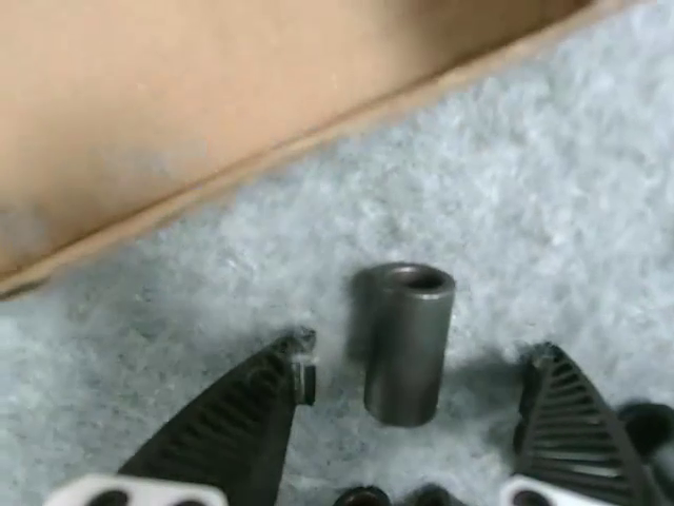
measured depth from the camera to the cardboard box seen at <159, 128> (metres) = 0.10
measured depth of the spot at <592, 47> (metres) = 0.09
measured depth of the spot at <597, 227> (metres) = 0.10
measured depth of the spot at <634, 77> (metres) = 0.09
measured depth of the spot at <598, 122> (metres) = 0.09
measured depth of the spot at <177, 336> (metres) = 0.12
